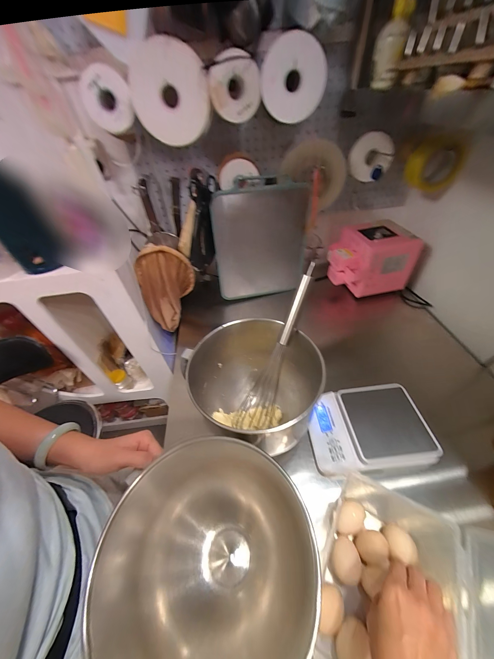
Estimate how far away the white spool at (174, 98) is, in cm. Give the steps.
Edge pixels: (169, 36), (169, 146)
Real span: about 23.0 cm
Apparent span = 146 - 36 = 110 px
Focal length: about 240 px
Depth = focal length * real span / apparent span = 240 * 23.0 / 110 = 50.2 cm
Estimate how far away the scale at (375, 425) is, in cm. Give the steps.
Edge pixels: (310, 443), (429, 427)
Real span: about 24.8 cm
Apparent span = sqrt((429 - 310)^2 + (443 - 427)^2) = 120 px
Depth = focal length * real span / apparent span = 240 * 24.8 / 120 = 49.6 cm
